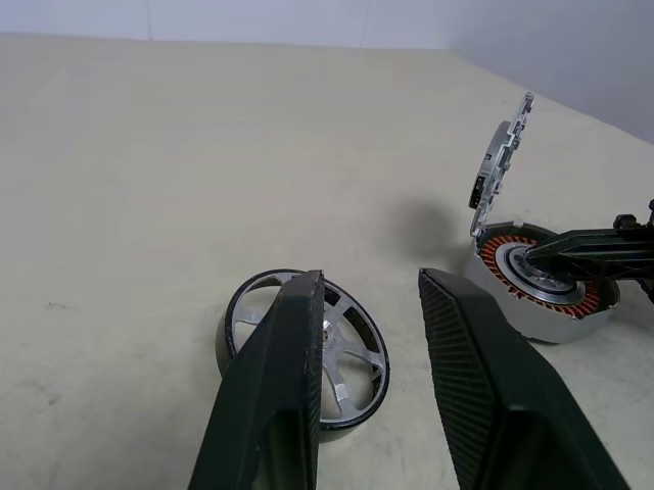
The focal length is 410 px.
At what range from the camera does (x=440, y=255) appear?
284mm

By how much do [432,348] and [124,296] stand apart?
17.7 cm

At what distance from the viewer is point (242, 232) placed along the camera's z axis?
27.1 centimetres

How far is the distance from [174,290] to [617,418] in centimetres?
24.2

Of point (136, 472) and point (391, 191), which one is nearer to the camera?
point (136, 472)

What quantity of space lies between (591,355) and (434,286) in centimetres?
20.8

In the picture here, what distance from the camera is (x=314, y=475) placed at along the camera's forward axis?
0.071 metres

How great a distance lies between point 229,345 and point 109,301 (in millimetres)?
84

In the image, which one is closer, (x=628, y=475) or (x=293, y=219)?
(x=628, y=475)

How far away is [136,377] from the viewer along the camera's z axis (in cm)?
17.7

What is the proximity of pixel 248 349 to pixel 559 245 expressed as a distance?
0.233m

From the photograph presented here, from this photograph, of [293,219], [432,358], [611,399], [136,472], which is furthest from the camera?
[293,219]

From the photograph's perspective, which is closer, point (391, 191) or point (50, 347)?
point (50, 347)

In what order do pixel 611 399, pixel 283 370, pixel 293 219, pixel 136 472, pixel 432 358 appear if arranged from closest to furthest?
1. pixel 283 370
2. pixel 432 358
3. pixel 136 472
4. pixel 611 399
5. pixel 293 219

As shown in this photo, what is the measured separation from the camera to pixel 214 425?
0.061m

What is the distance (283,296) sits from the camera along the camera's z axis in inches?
3.23

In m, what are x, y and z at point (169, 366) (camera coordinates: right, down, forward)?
(-0.072, 0.055, 0.184)

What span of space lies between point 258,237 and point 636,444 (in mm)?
233

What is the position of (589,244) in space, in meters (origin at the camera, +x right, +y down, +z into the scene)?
(0.156, -0.001, 0.239)

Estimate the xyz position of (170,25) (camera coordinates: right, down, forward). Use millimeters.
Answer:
(-231, -326, 589)

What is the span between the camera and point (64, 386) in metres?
0.169

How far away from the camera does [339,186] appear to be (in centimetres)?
33.5

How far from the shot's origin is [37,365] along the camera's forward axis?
0.175m
